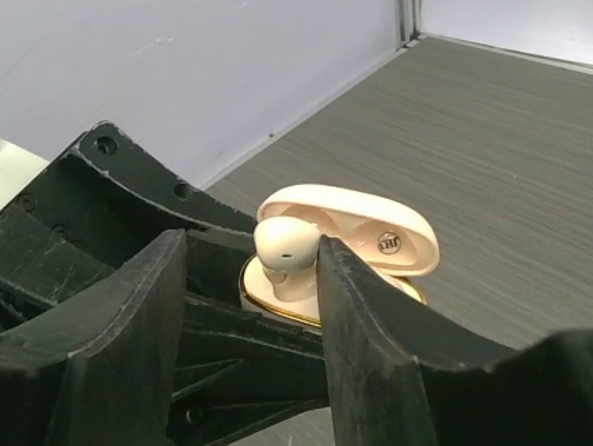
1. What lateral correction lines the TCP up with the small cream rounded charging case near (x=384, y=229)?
Right: 37 mm
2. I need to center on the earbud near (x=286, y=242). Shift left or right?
Right
